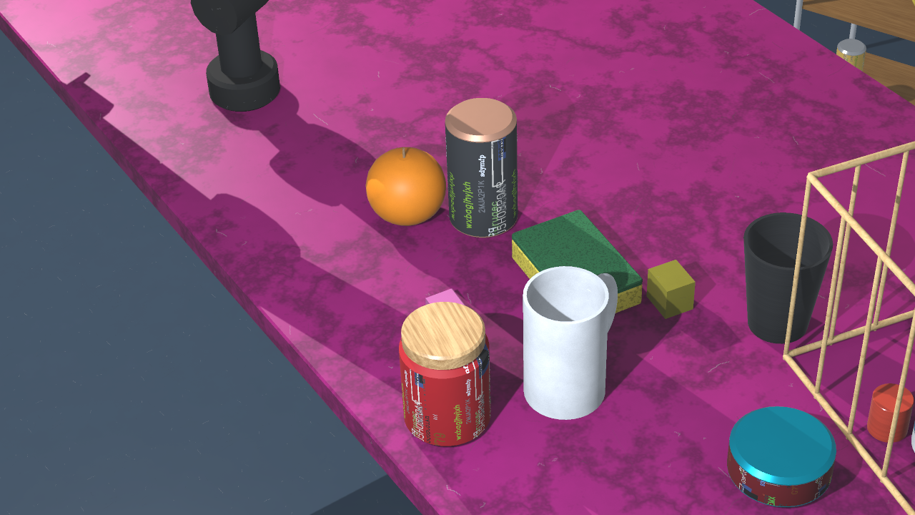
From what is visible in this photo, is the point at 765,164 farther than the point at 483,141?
Yes

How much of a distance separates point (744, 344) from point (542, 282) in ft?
0.683

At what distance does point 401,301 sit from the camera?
1557 mm

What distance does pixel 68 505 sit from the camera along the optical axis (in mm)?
2582

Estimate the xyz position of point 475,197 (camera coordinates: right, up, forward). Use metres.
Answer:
(0.017, 0.056, 1.584)

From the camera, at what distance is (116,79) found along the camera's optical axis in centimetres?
183.7

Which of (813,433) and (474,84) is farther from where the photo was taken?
(474,84)

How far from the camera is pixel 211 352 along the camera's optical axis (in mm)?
2821

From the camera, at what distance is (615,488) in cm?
138.1

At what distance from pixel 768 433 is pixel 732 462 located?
3.8 cm

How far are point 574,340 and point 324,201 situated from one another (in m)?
0.387

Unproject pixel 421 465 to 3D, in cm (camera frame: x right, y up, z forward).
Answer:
(-3.0, -17.2, 140.7)

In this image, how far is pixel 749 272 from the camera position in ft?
4.803

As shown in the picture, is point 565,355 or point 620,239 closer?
point 565,355

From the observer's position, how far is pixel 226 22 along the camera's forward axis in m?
1.711

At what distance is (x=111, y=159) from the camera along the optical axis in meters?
3.223

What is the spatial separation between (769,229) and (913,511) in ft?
0.923
